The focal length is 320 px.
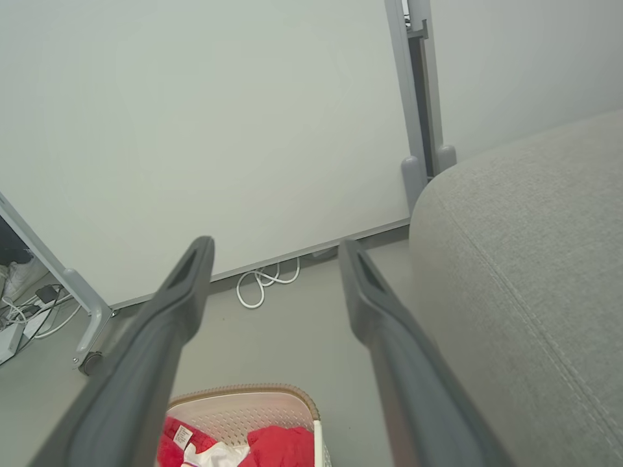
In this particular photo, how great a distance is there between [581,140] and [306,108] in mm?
460

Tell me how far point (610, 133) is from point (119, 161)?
847 mm

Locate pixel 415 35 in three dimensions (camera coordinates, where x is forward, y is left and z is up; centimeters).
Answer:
(62.1, -20.0, 38.2)

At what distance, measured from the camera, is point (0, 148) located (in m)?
0.64

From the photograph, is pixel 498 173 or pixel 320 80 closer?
pixel 498 173

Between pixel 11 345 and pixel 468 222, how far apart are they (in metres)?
1.44

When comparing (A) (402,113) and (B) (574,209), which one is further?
(A) (402,113)

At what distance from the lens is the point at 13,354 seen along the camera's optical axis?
3.217ft

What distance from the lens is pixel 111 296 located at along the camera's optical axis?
905mm

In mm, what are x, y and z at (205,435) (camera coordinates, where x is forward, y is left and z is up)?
(531, 185, -354)

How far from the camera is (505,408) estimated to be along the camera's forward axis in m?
0.27

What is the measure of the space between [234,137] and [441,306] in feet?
1.74

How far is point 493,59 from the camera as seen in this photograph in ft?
2.14

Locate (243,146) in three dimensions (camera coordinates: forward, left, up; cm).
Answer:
(69.9, 15.5, 19.7)

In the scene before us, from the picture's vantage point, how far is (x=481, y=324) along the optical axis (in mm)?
302

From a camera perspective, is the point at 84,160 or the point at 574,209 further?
the point at 84,160

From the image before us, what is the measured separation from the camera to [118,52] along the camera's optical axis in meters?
0.57

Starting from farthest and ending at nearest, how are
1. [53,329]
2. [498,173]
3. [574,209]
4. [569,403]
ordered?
[53,329] > [498,173] > [574,209] > [569,403]

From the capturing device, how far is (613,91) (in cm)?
70.9

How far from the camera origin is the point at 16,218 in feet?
2.40

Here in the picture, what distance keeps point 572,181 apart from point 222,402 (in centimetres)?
54.5

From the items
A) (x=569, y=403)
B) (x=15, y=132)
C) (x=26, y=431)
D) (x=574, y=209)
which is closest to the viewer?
(x=569, y=403)

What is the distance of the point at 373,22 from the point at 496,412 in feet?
2.09
